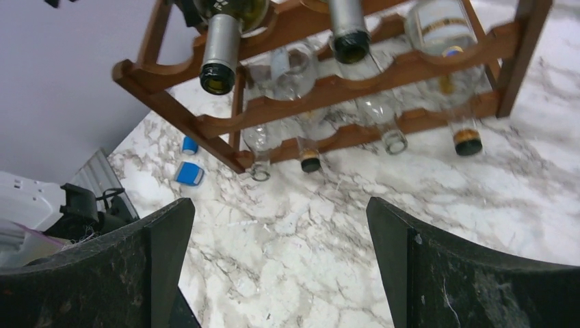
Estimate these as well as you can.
The wine bottle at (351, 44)'s position minus the fingertip position, in camera axes x right, y down, z forward, units of meters: what is it?
=> (0.050, -0.110, 0.073)
